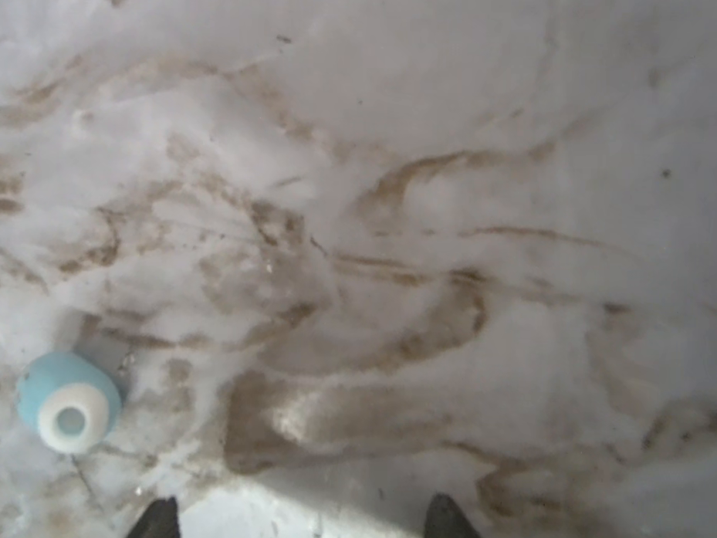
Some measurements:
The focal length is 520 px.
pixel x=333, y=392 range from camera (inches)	4
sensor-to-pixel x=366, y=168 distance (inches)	4
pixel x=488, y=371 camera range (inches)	4
